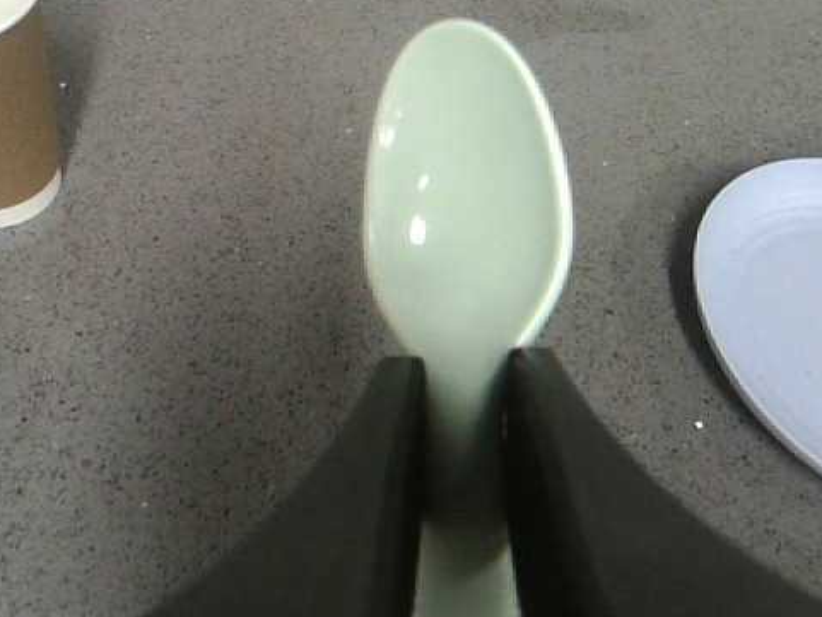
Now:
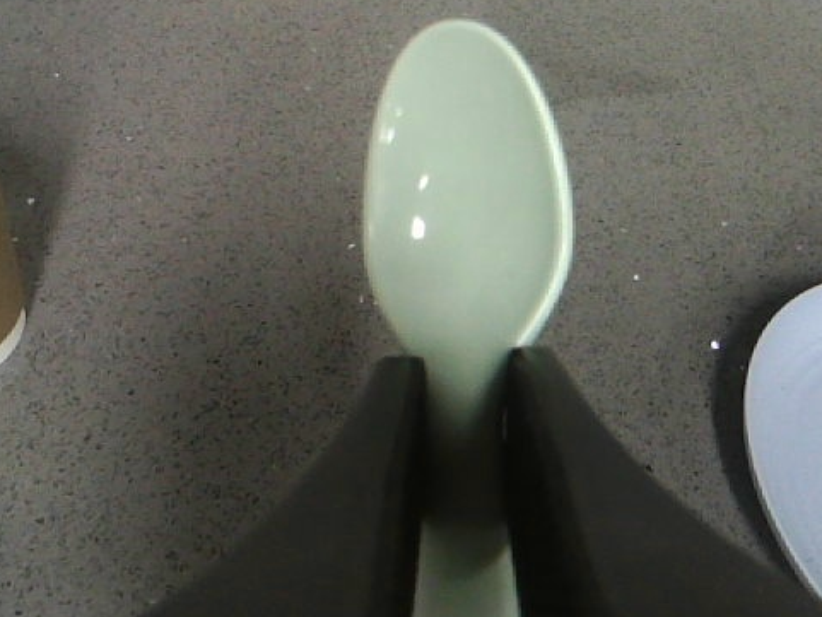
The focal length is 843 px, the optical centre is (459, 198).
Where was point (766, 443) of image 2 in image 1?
[713, 289]
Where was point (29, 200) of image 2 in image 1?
[61, 84]
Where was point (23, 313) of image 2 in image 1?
[59, 171]
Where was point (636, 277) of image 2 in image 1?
[605, 163]
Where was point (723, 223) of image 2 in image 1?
[686, 121]
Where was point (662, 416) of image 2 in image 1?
[623, 272]
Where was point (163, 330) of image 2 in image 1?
[182, 191]
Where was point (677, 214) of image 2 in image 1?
[644, 113]
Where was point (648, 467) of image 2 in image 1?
[610, 311]
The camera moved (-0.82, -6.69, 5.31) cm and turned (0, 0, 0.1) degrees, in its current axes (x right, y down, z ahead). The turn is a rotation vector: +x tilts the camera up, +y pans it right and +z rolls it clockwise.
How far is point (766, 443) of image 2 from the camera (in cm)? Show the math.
Same point in image 1: (713, 289)
Lens distortion: small
Without the rotation = (713, 289) rotated by (0, 0, -0.1) degrees = (713, 289)
Disparity in y = 289 - 443 = -154 px
Pixels from centre = 289 - 198 = 91 px
Depth = (focal length × move down - pixels from centre × move ahead) / disparity = (843 × (-6.69) - 91 × 5.31) / (-154) = (-5639.67 - 483.21) / (-154) = -6122.88 / (-154) = 39.8 cm
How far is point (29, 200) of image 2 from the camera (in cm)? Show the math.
Same point in image 1: (61, 84)
Lens distortion: small
Without the rotation = (61, 84) rotated by (0, 0, -0.1) degrees = (61, 85)
Disparity in y = 85 - 200 = -115 px
Pixels from centre = 85 - 198 = -113 px
Depth = (focal length × move down - pixels from centre × move ahead) / disparity = (843 × (-6.69) - (-113) × 5.31) / (-115) = (-5639.67 - (-600.03)) / (-115) = -5039.64 / (-115) = 43.8 cm
